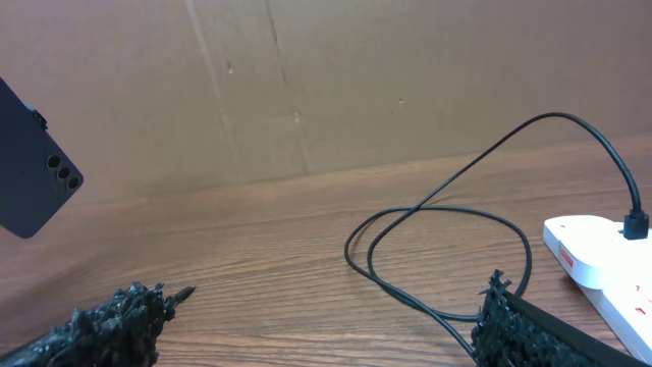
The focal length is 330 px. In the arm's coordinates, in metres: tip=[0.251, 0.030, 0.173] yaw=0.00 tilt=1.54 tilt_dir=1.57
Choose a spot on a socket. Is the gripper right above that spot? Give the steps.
Socket: at (601, 256)
Spot straight below the gripper: below the image
Offset right in the image ≈ 0.196 m
Offset up in the image ≈ 0.137 m
Image right, in the arm's axes = (cos(yaw), sin(yaw)) = (cos(0.00), sin(0.00)) = (1.000, 0.000)
Image up, in the arm's axes = (-sin(yaw), cos(yaw)) = (0.000, 1.000)
Move = offset right × image right + offset up × image up = 0.196 × (1.000, 0.000) + 0.137 × (0.000, 1.000) = (0.196, 0.137) m
Target = tip + move = (0.251, 0.030) + (0.196, 0.137) = (0.447, 0.167) m
Distance to move = √(0.196² + 0.137²) = 0.239 m
Lined up (within 0.02 m)? 0.239 ≥ 0.02, so no
